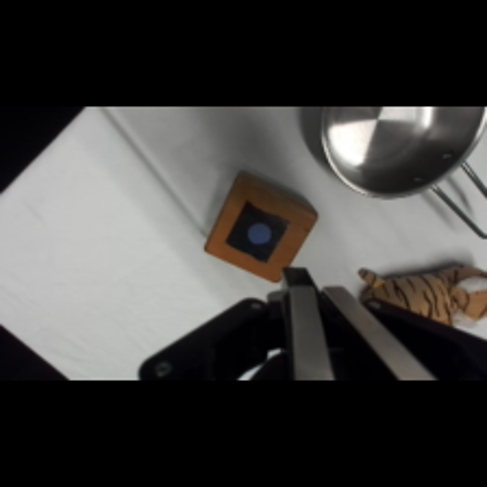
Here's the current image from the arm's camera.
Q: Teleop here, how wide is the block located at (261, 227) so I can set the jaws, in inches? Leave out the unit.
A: 3.4
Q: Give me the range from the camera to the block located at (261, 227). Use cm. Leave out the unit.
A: 26.2
